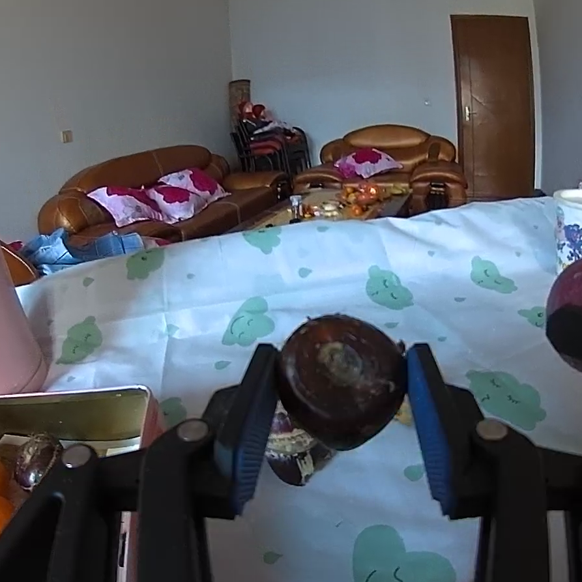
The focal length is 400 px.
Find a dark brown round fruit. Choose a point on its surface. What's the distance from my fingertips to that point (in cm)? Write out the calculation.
Where the fingertips would meet: at (342, 358), depth ~ 13.1 cm
Dark brown round fruit: at (342, 388), depth ~ 10.4 cm
Ahead = object depth - fingertip depth = 10.4 - 13.1 = -2.7 cm
Right of the fingertips ~ 0.0 cm
Down from the fingertips ~ 0.2 cm
Total distance = sqrt(ahead**2 + right**2 + down**2) = sqrt((-2.7)**2 + 0.0**2 + 0.2**2) = 2.7 cm
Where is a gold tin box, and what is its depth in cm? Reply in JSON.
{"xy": [47, 412], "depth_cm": 19.3}
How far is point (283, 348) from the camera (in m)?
0.112
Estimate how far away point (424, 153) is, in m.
3.779
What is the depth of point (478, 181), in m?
4.199
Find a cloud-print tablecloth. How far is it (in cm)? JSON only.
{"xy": [327, 283], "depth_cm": 41.2}
